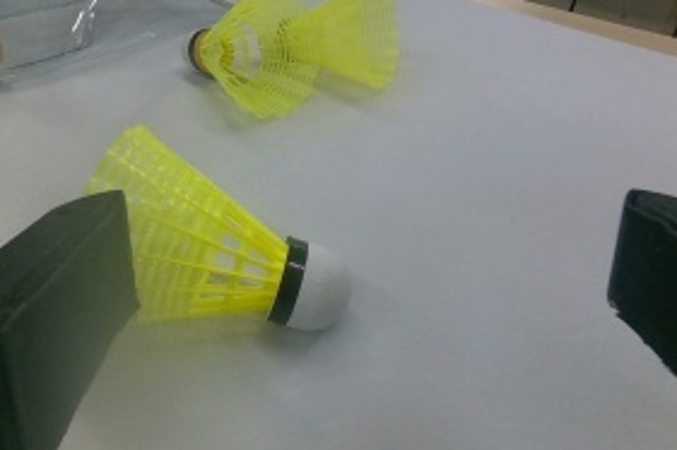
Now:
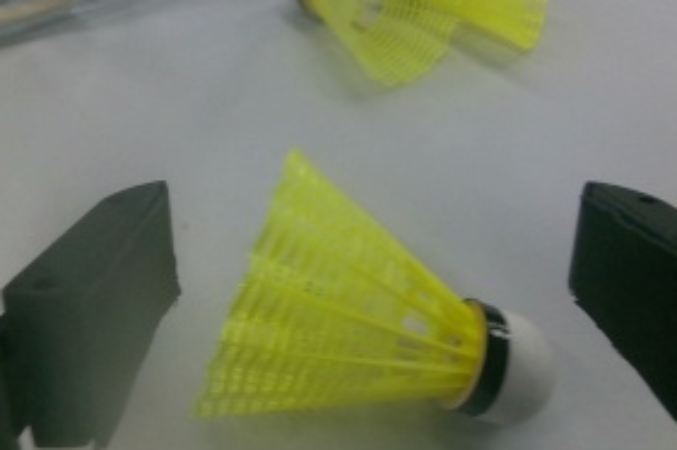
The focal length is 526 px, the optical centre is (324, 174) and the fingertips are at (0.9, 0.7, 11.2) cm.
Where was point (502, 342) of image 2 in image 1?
[299, 272]
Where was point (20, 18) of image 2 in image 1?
out of view
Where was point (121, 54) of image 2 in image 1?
[39, 107]
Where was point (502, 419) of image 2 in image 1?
[306, 327]
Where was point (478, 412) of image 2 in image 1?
[285, 321]
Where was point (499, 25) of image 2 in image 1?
[353, 71]
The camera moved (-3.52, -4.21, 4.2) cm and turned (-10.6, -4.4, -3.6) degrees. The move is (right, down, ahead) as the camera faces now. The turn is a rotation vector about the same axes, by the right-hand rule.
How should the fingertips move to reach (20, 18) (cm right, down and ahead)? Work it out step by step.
In image 1: out of view, so can't triangulate
Depth ≈ 23.6 cm
Right of the camera ≈ -13.8 cm
Down from the camera ≈ -7.1 cm
Offset = (right, down, depth) − fingertips = (-13.8, -7.1, 23.6) − (0.9, 0.7, 11.2) = (-14.7, -7.8, 12.4) cm
Would the fingertips close on that exact spot? no
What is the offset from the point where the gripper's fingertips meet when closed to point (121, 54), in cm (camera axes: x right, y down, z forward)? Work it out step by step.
In image 1: (39, 107)
Lens distortion: small
Without the rotation = (39, 107) rotated by (10.6, 4.4, 3.6) degrees = (86, -8)
Disparity in y = -8 − 54 = -62 px
Pixels from centre = -8 − 174 = -182 px
Depth = (focal length × move down − pixels from centre × move ahead) ÷ disparity = (526 × (-4.21) − (-182) × 4.2) ÷ (-62) = (-2214.46 − (-764.4)) ÷ (-62) = -1450.06 ÷ (-62) = 23.4 cm
Right of the camera = (x − centre x) × depth ÷ focal length = (121 − 324) × 23.4 ÷ 526 = -9.0 cm
Down from the camera = (y − centre y) × depth ÷ focal length = (54 − 174) × 23.4 ÷ 526 = -5.3 cm
Offset = (right, down, depth) − fingertips = (-9.0, -5.3, 23.4) − (0.9, 0.7, 11.2) = (-9.9, -6.0, 12.2) cm
Would the fingertips close on that exact spot? no
